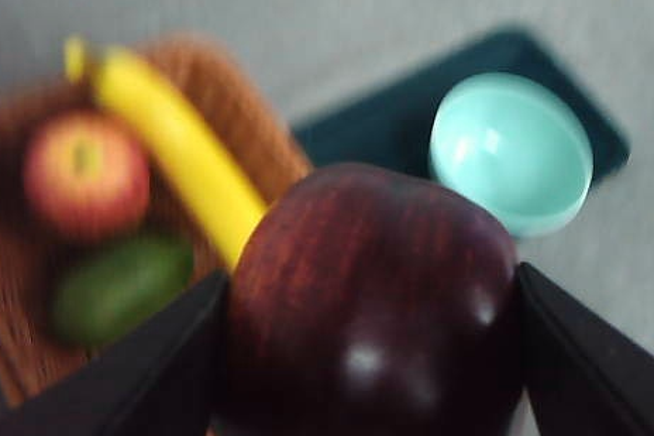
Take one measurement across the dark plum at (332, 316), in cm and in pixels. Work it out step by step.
Physical size ≈ 4.5 cm
Edges: (229, 316), (509, 316)
Size in pixels = 509 − 229 = 280 px
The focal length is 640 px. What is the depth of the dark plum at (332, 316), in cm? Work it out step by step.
Distance = focal length × physical size ÷ size in pixels = 640 × 4.5 ÷ 280 = 10.3 cm
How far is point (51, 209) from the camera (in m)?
0.354
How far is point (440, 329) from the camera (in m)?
0.095
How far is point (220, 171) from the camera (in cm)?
40.3
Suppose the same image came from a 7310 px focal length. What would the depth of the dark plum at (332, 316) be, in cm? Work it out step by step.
Distance = focal length × physical size ÷ size in pixels = 7310 × 4.5 ÷ 280 = 117.5 cm
